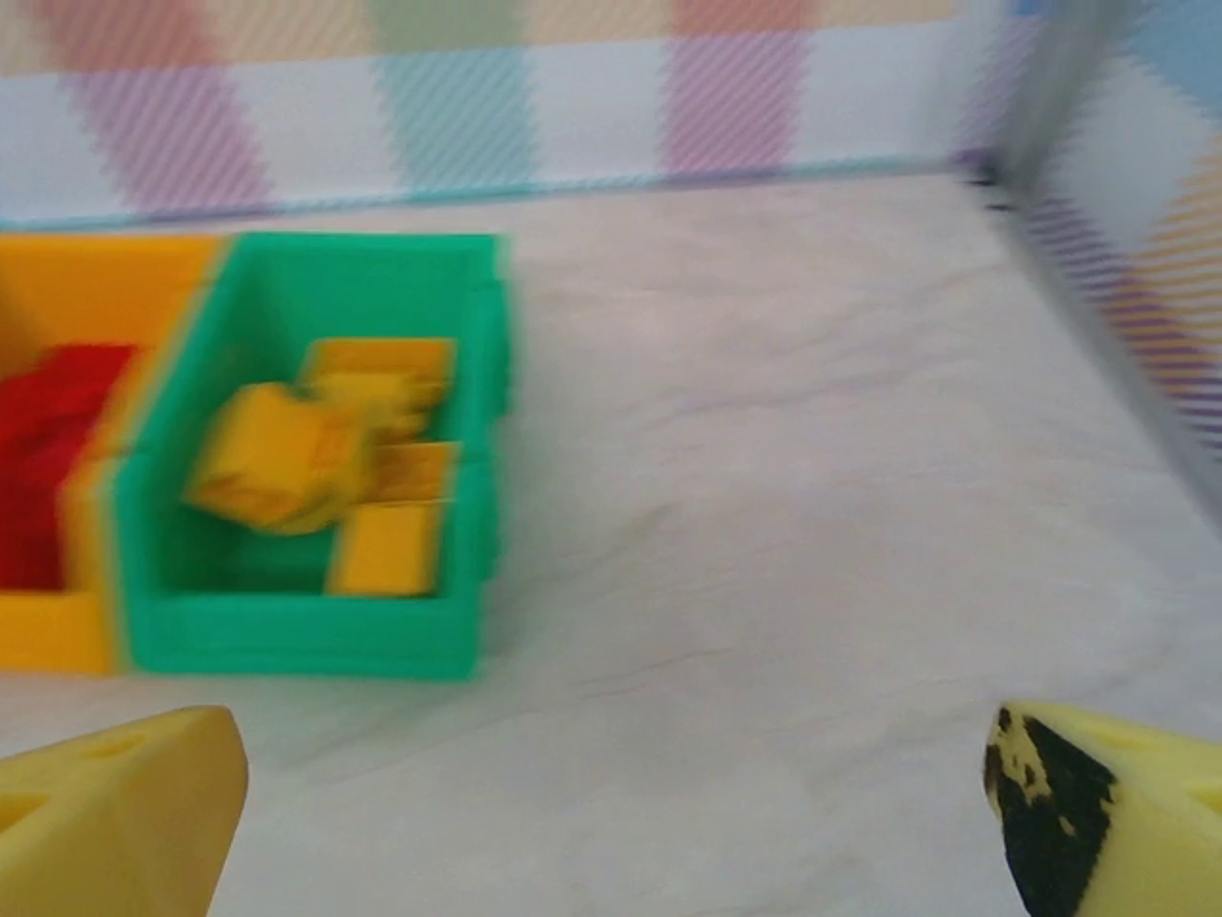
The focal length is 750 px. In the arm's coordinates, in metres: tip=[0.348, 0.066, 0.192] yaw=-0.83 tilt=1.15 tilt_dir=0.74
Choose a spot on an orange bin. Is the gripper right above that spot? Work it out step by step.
Orange bin: pixel (77, 277)
Where the gripper would land: below the picture
Gap right in the picture ≈ -0.236 m
Gap up in the picture ≈ 0.241 m
Picture right, in the arm's axes = (cos(yaw), sin(yaw)) = (cos(-0.83), sin(-0.83)) = (0.675, -0.738)
Picture up, in the arm's axes = (-sin(yaw), cos(yaw)) = (0.738, 0.675)
Move = gap right × picture right + gap up × picture up = -0.236 × (0.675, -0.738) + 0.241 × (0.738, 0.675) = (0.019, 0.337) m
Target = tip + move = (0.348, 0.066) + (0.019, 0.337) = (0.367, 0.403) m
Length of the move = √(0.019² + 0.337²) = 0.338 m
Lined up (within 0.02 m)? 0.338 ≥ 0.02, so no
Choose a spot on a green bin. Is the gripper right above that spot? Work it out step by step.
Green bin: pixel (289, 631)
Where the gripper would land: below the picture
Gap right in the picture ≈ -0.109 m
Gap up in the picture ≈ 0.084 m
Picture right, in the arm's axes = (cos(yaw), sin(yaw)) = (cos(-0.83), sin(-0.83)) = (0.675, -0.738)
Picture up, in the arm's axes = (-sin(yaw), cos(yaw)) = (0.738, 0.675)
Move = gap right × picture right + gap up × picture up = -0.109 × (0.675, -0.738) + 0.084 × (0.738, 0.675) = (-0.012, 0.137) m
Target = tip + move = (0.348, 0.066) + (-0.012, 0.137) = (0.336, 0.203) m
Length of the move = √((-0.012)² + 0.137²) = 0.138 m
Lined up (within 0.02 m)? 0.138 ≥ 0.02, so no
